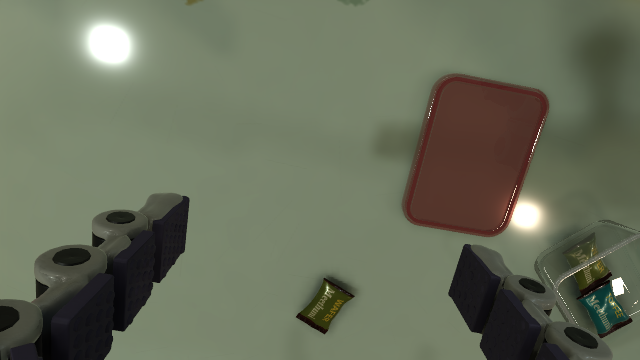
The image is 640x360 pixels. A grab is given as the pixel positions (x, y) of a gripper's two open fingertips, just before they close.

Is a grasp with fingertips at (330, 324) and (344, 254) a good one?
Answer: No

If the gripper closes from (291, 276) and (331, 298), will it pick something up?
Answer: No

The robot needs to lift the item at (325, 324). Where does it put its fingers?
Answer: [[299, 293], [347, 316]]

